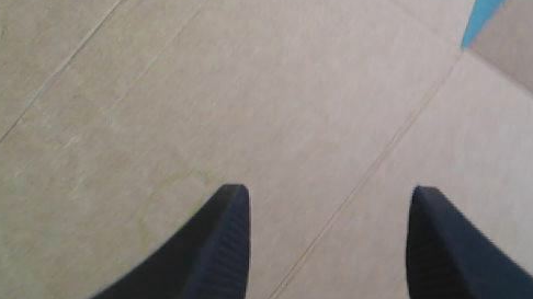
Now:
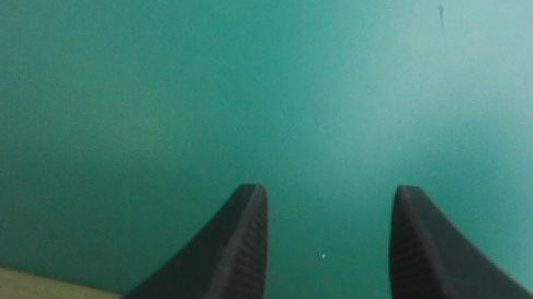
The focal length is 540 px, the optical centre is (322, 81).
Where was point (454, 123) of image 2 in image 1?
out of view
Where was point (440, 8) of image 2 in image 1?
out of view
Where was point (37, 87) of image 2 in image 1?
out of view
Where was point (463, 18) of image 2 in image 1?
out of view
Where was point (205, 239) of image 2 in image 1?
on the gripper
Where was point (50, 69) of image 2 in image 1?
out of view
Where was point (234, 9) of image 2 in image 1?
out of view
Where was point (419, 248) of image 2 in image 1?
on the gripper
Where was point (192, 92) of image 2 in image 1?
out of view
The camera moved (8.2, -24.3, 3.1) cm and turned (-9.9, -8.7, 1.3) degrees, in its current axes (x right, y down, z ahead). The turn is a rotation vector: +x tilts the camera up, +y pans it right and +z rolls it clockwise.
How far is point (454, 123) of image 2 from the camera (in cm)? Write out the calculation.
In image 1: out of view, so can't triangulate
Depth by eye ~ 25.7 cm
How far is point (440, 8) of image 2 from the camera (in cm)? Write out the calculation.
In image 1: out of view, so can't triangulate
Depth by eye ~ 26.5 cm
